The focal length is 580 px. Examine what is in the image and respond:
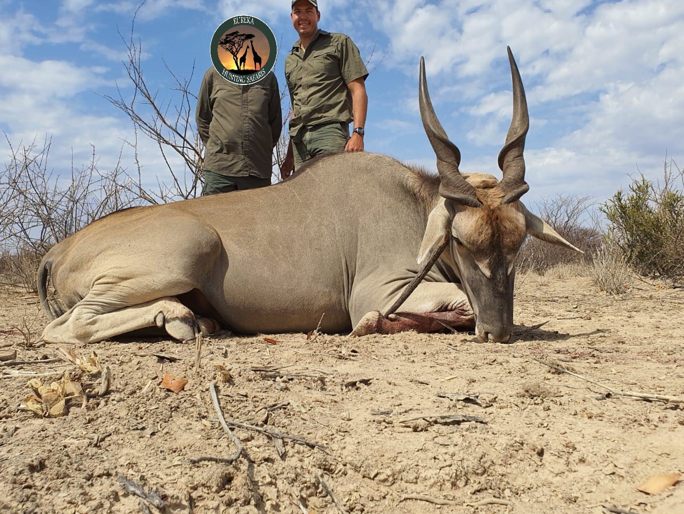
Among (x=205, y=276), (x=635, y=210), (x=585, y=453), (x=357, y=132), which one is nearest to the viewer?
(x=585, y=453)

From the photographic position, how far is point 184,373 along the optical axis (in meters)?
2.73

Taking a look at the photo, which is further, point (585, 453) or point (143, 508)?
point (585, 453)

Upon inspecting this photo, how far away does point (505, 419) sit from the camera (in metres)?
2.29

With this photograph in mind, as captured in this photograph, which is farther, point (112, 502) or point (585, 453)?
point (585, 453)

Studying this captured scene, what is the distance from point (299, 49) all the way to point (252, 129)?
983 mm

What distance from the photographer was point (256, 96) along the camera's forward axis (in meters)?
6.08

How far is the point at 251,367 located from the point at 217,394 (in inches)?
19.0

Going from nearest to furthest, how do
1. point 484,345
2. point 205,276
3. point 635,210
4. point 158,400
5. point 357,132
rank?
point 158,400, point 484,345, point 205,276, point 357,132, point 635,210

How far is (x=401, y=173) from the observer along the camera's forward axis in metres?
4.96

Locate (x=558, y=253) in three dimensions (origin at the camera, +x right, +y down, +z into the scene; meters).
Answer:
(5.37, -0.09, 14.18)

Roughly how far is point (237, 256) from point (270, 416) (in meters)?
2.44

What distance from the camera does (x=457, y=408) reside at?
7.93ft

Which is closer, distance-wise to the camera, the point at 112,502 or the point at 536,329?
the point at 112,502

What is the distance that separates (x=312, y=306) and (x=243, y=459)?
2.73 metres

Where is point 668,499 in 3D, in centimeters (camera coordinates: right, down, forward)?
(97, 72, 170)

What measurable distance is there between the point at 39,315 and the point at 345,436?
5.63 metres

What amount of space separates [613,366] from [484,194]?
1578mm

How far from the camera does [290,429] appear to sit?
218cm

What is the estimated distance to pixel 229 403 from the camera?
236cm

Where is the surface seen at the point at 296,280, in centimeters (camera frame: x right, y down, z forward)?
(-36, 18, 461)

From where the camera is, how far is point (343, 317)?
15.9 ft

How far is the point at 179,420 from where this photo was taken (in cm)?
218
